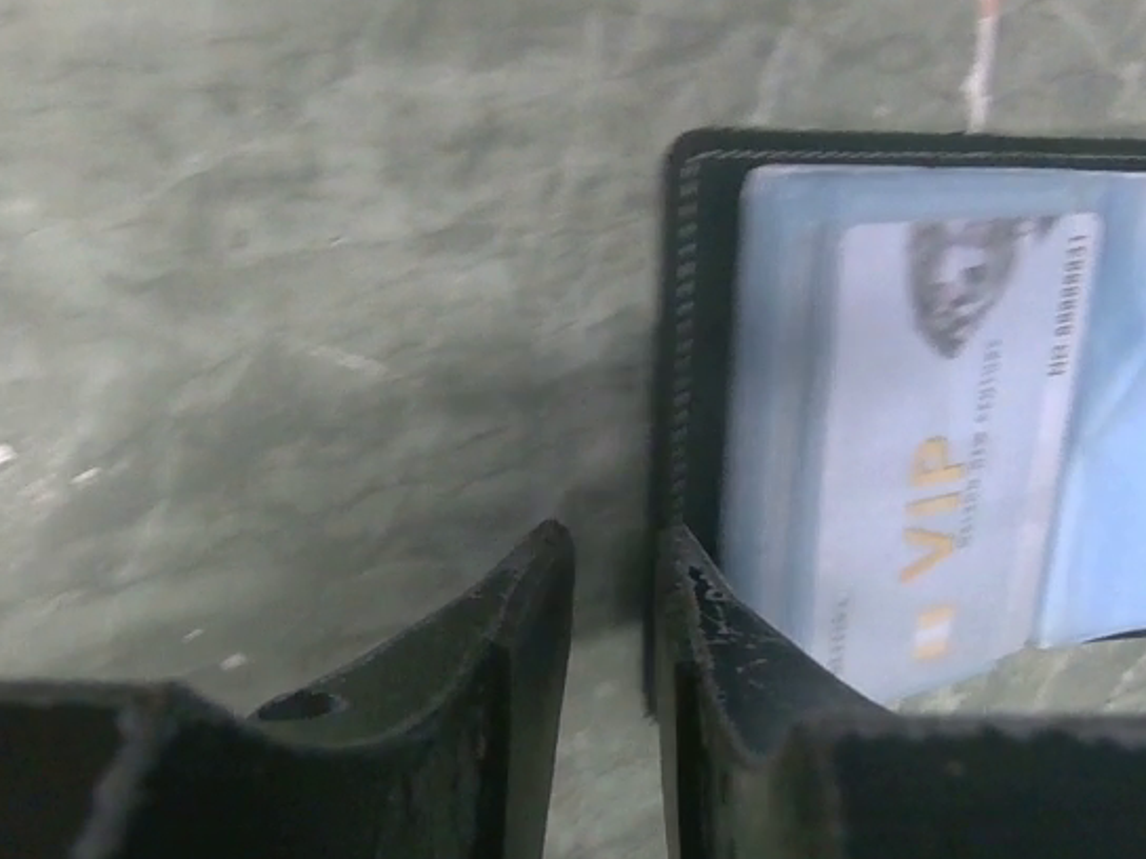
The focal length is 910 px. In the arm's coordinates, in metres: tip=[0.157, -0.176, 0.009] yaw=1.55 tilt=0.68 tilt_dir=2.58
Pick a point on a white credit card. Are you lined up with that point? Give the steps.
White credit card: at (961, 291)
Spot straight below the gripper: (598, 523)
Gap right in the image ≈ 0.054 m
Gap up in the image ≈ 0.039 m
Image right, in the arm's axes = (cos(yaw), sin(yaw)) = (cos(1.55), sin(1.55)) = (0.021, 1.000)
Image up, in the arm's axes = (-sin(yaw), cos(yaw)) = (-1.000, 0.021)
Move = gap right · image right + gap up · image up = 0.054 · (0.021, 1.000) + 0.039 · (-1.000, 0.021) = (-0.038, 0.055) m
New position = tip + move = (0.157, -0.176) + (-0.038, 0.055) = (0.119, -0.121) m
Distance to move = √((-0.038)² + 0.055²) = 0.067 m
Lined up (within 0.02 m)? 0.067 ≥ 0.02, so no
